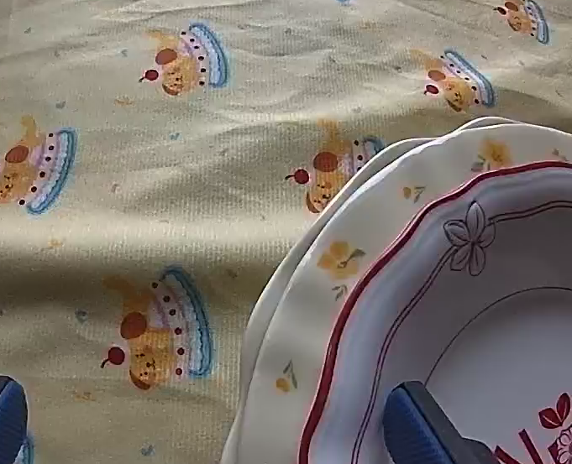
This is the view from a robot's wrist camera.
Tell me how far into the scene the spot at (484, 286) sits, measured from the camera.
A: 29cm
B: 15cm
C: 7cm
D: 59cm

B

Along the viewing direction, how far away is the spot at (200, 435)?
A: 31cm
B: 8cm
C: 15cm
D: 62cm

C

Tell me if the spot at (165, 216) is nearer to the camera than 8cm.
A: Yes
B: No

B

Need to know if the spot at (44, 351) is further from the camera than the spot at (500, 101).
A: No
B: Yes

A

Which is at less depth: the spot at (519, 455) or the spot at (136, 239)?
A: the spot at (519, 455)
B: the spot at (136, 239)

A

